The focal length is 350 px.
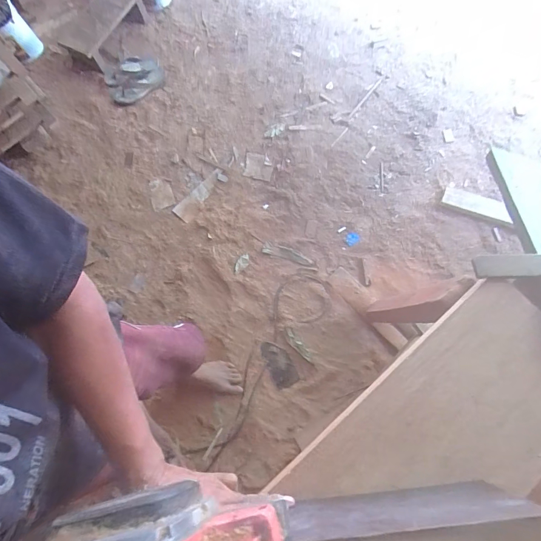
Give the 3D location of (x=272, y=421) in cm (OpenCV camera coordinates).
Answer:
(0.7, 51.2, 118.4)

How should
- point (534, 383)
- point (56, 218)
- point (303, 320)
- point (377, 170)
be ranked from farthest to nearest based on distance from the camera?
point (377, 170)
point (303, 320)
point (534, 383)
point (56, 218)

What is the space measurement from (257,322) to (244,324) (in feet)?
0.161

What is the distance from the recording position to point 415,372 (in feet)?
1.620

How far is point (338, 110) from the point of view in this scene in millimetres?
1503

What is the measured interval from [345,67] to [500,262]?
4.554 ft

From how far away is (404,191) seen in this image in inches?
55.46

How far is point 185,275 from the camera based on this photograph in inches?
51.56

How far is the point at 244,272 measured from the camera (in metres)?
1.313

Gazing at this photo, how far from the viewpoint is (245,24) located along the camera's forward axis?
153.1 cm

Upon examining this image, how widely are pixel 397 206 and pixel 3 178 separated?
134.8cm

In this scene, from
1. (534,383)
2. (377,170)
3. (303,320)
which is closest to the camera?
(534,383)

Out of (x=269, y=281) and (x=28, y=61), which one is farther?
(x=28, y=61)

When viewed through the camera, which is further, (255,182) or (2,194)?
(255,182)

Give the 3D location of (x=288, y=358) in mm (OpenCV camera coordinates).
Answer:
(66, 317, 1256)

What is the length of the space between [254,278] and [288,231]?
0.225m

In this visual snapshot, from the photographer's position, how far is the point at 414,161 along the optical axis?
1.460 meters

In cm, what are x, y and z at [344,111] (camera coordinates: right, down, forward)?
(31.9, -68.2, 150.4)

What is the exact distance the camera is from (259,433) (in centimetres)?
117.3

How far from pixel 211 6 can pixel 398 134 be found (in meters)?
0.973

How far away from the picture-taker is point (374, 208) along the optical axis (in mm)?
1383

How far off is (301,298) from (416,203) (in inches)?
23.94

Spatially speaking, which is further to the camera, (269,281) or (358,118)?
(358,118)
